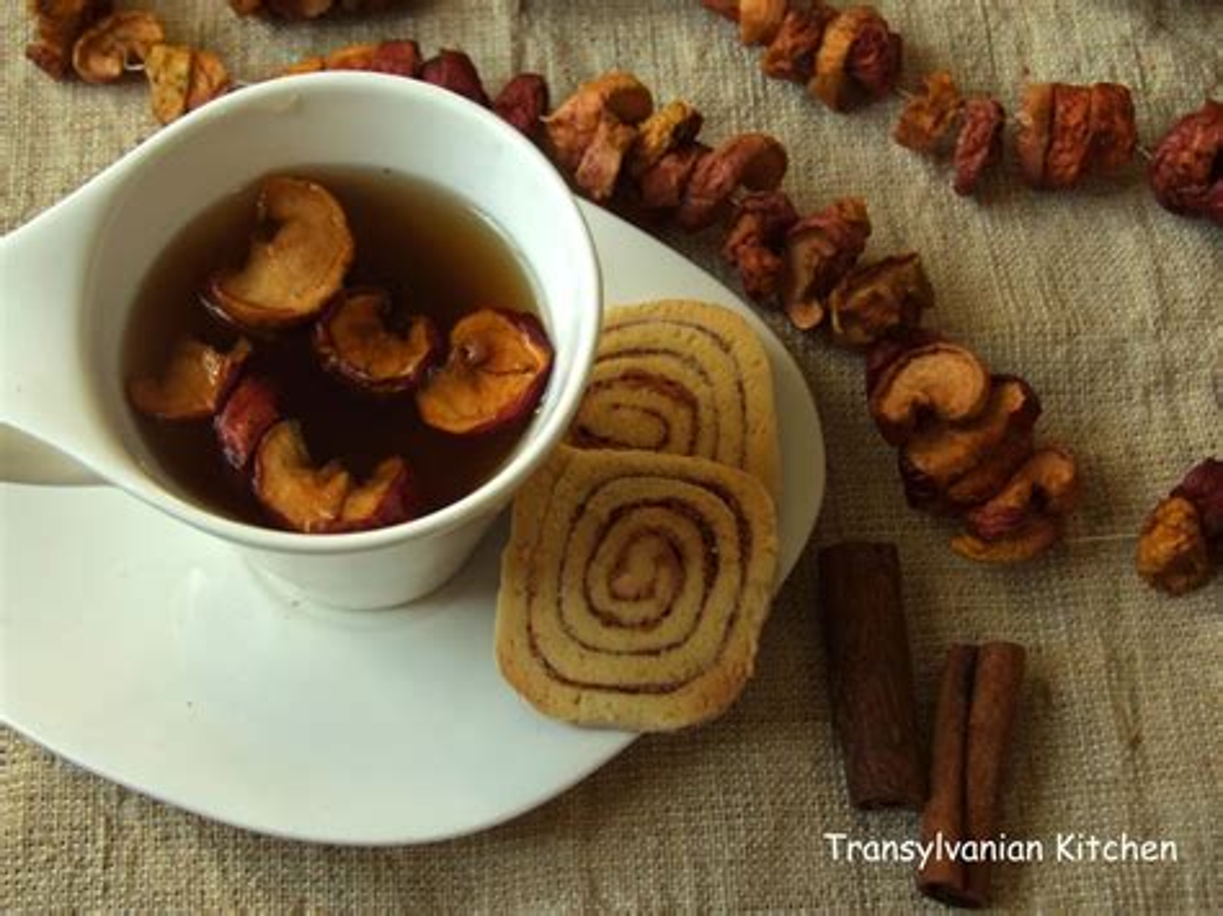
> Teleop here, how wide is the spiral swirl cookie seen at (636,589) so I can set the jaws?
[A] 4.6 centimetres
[B] 3.3 centimetres
[C] 6.5 centimetres
[D] 2.3 centimetres
[C] 6.5 centimetres
> Tell me how wide the cup rim is.
[A] 15.2 centimetres
[B] 37.4 centimetres
[C] 23.8 centimetres
[D] 9.7 centimetres
[D] 9.7 centimetres
> I'm about to grab the cinnamon stick seen at (870,674). How wide is it?
2.0 centimetres.
